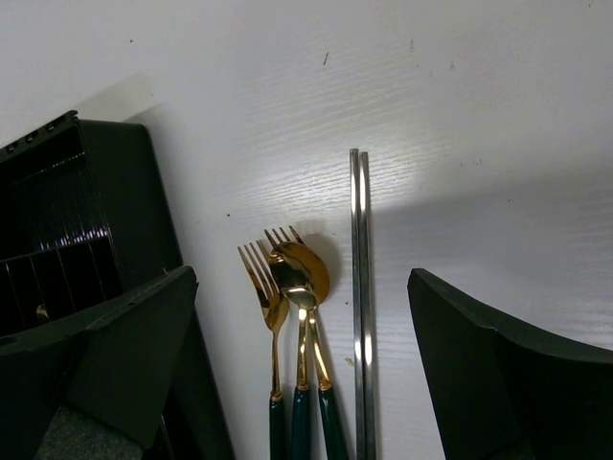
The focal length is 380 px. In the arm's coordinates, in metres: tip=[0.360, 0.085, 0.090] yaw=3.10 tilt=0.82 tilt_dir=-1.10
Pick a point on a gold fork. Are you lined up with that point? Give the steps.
Gold fork: at (273, 304)
Where the gripper would land if lowered straight down: (366, 240)
Gap right in the image ≈ -0.055 m
Gap up in the image ≈ -0.044 m
Image right, in the arm's axes = (cos(yaw), sin(yaw)) = (cos(3.10), sin(3.10)) = (-0.999, 0.042)
Image up, in the arm's axes = (-sin(yaw), cos(yaw)) = (-0.042, -0.999)
Move = gap right * image right + gap up * image up = -0.055 * (-0.999, 0.042) + (-0.044) * (-0.042, -0.999) = (0.057, 0.042) m
New position = tip + move = (0.360, 0.085) + (0.057, 0.042) = (0.417, 0.127) m
Distance to move = sqrt(0.057^2 + 0.042^2) = 0.071 m
Lined up (within 0.02 m)? 0.071 >= 0.02, so no
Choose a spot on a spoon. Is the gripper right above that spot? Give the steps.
Spoon: at (301, 275)
Where the gripper would land if lowered straight down: (366, 240)
Gap right in the image ≈ -0.030 m
Gap up in the image ≈ -0.019 m
Image right, in the arm's axes = (cos(yaw), sin(yaw)) = (cos(3.10), sin(3.10)) = (-0.999, 0.042)
Image up, in the arm's axes = (-sin(yaw), cos(yaw)) = (-0.042, -0.999)
Move = gap right * image right + gap up * image up = -0.030 * (-0.999, 0.042) + (-0.019) * (-0.042, -0.999) = (0.031, 0.018) m
New position = tip + move = (0.360, 0.085) + (0.031, 0.018) = (0.391, 0.103) m
Distance to move = sqrt(0.031^2 + 0.018^2) = 0.036 m
Lined up (within 0.02 m)? 0.036 >= 0.02, so no
